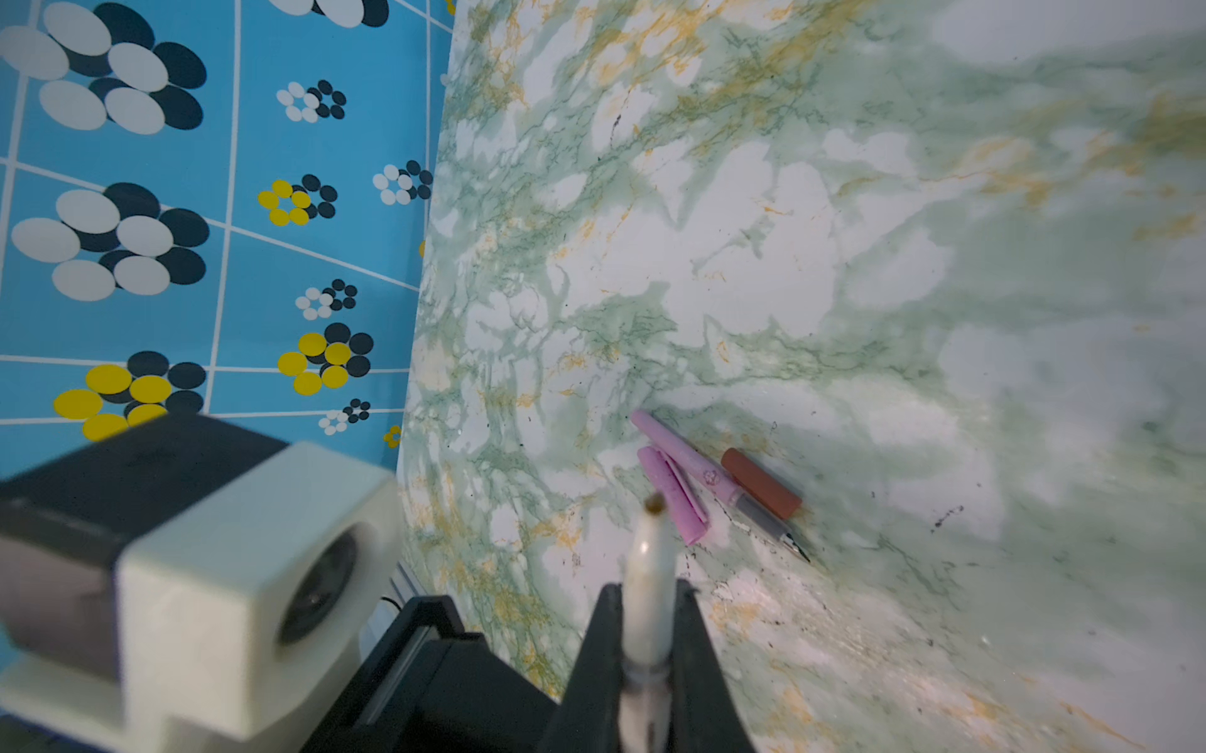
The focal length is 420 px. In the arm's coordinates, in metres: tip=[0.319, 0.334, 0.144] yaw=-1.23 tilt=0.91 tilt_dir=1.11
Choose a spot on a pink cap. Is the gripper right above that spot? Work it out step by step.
Pink cap: pixel (688, 516)
Going straight down, the gripper lands at: (823, 514)
Error right in the image ≈ -0.068 m
Error up in the image ≈ -0.008 m
Image right, in the arm's axes = (cos(yaw), sin(yaw)) = (cos(-1.23), sin(-1.23)) = (0.334, -0.942)
Image up, in the arm's axes = (-sin(yaw), cos(yaw)) = (0.942, 0.334)
Move = error right · image right + error up · image up = -0.068 · (0.334, -0.942) + (-0.008) · (0.942, 0.334) = (-0.030, 0.061) m
New position = tip + move = (0.319, 0.334) + (-0.030, 0.061) = (0.289, 0.395) m
Length of the move = √((-0.030)² + 0.061²) = 0.068 m
Lined up (within 0.02 m)? 0.068 ≥ 0.02, so no
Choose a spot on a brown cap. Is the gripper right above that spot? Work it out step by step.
Brown cap: pixel (751, 477)
Going straight down, the gripper lands at: (823, 514)
Error right in the image ≈ -0.030 m
Error up in the image ≈ 0.014 m
Image right, in the arm's axes = (cos(yaw), sin(yaw)) = (cos(-1.23), sin(-1.23)) = (0.334, -0.942)
Image up, in the arm's axes = (-sin(yaw), cos(yaw)) = (0.942, 0.334)
Move = error right · image right + error up · image up = -0.030 · (0.334, -0.942) + 0.014 · (0.942, 0.334) = (0.003, 0.033) m
New position = tip + move = (0.319, 0.334) + (0.003, 0.033) = (0.322, 0.367) m
Length of the move = √(0.003² + 0.033²) = 0.033 m
Lined up (within 0.02 m)? 0.033 ≥ 0.02, so no
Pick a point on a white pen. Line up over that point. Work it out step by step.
White pen: pixel (647, 597)
Going straight down, the gripper lands at: (823, 514)
Error right in the image ≈ 0.020 m, after correcting for the viewing angle (in raw pixels, the point is left of the landing spot)
Error up in the image ≈ 0.011 m, after correcting for the viewing angle (in raw pixels, the point is below the landing spot)
Image right, in the arm's axes = (cos(yaw), sin(yaw)) = (cos(-1.23), sin(-1.23)) = (0.334, -0.942)
Image up, in the arm's axes = (-sin(yaw), cos(yaw)) = (0.942, 0.334)
Move = error right · image right + error up · image up = 0.020 · (0.334, -0.942) + 0.011 · (0.942, 0.334) = (0.017, -0.015) m
New position = tip + move = (0.319, 0.334) + (0.017, -0.015) = (0.336, 0.319) m
Length of the move = √(0.017² + (-0.015)²) = 0.023 m
Lined up before the move (within 0.02 m)? 0.023 ≥ 0.02, so no
